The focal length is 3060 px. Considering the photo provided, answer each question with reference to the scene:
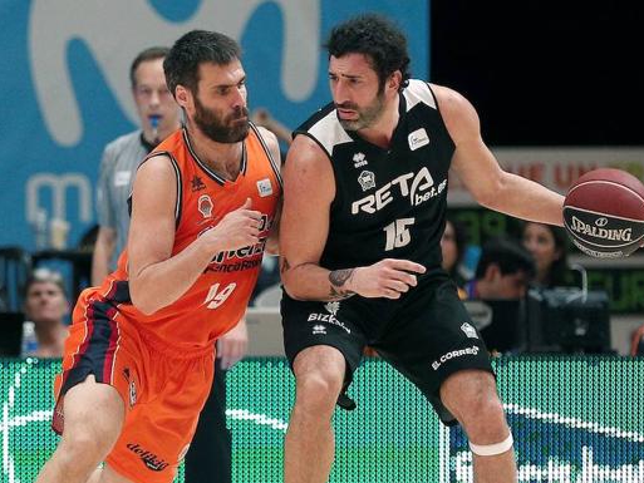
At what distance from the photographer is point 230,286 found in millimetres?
11772

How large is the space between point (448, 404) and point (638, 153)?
575 inches

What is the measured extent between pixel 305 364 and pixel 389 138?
101 centimetres

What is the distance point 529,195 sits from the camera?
1236 cm

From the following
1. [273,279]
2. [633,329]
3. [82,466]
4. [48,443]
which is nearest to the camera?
[82,466]

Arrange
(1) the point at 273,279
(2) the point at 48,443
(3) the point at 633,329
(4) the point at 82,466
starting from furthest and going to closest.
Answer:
(3) the point at 633,329, (1) the point at 273,279, (2) the point at 48,443, (4) the point at 82,466

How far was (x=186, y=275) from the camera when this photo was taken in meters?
10.8

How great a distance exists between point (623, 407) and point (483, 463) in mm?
2798

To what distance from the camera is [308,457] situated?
11.3 m

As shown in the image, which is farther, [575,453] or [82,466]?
[575,453]

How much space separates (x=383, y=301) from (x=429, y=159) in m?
0.59

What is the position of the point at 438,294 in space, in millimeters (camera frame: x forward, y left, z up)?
(12159, -463, -209)

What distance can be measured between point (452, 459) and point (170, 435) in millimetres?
2521

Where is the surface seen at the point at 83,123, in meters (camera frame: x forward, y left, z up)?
(21.48, 1.67, 0.83)

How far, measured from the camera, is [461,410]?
1160 cm

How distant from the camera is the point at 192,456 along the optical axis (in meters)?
13.3

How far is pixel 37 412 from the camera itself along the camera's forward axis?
14.1m

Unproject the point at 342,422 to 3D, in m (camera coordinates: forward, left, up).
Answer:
(14.21, -0.09, -0.84)

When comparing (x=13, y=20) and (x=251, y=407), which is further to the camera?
(x=13, y=20)

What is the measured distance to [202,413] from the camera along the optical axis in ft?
43.3

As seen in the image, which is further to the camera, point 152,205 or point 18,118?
point 18,118

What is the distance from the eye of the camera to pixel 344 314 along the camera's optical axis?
11860 mm

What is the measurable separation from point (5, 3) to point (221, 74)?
1011 cm
